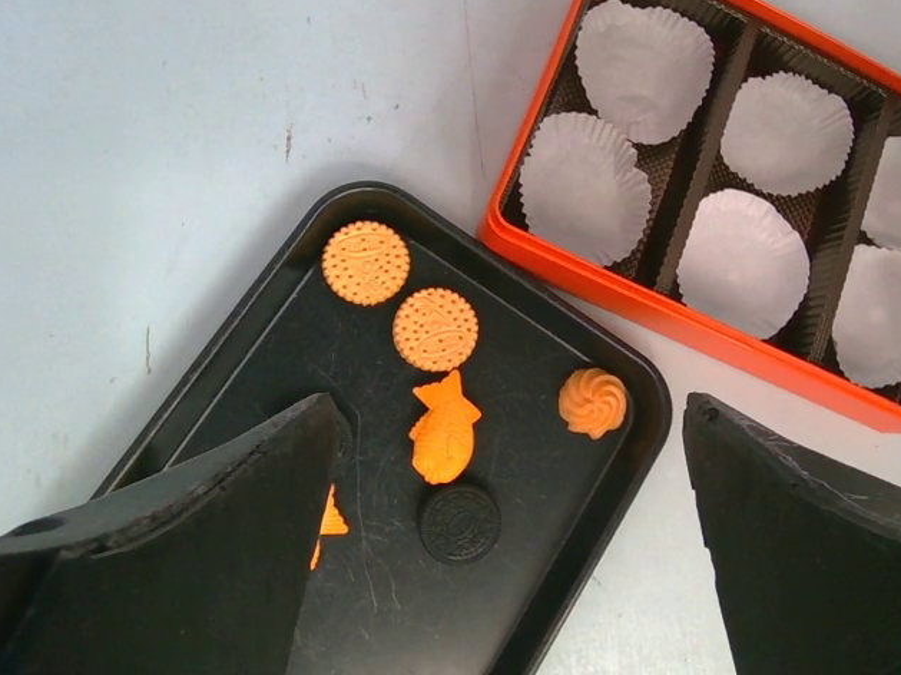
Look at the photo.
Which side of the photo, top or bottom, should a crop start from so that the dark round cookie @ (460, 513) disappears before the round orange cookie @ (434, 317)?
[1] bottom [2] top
1
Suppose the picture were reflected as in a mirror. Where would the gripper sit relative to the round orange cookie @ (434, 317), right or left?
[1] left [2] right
1
